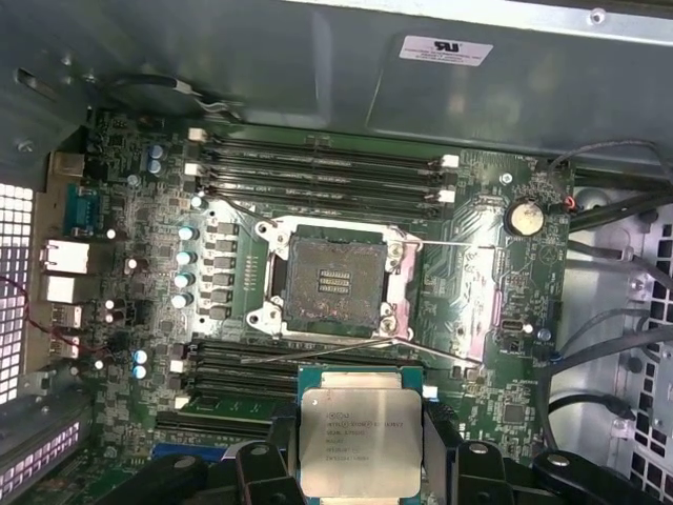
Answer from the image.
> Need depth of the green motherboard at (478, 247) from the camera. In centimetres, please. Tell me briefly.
In camera coordinates, the green motherboard at (478, 247) has a depth of 26.2 centimetres.
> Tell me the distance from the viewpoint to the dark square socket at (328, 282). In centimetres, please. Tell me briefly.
From the lens, the dark square socket at (328, 282) is about 25.8 centimetres away.
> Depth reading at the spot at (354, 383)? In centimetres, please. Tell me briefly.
The z-distance from the camera to the spot at (354, 383) is 14.9 centimetres.
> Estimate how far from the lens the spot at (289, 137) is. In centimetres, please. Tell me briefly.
The distance from the camera to the spot at (289, 137) is 25.9 centimetres.
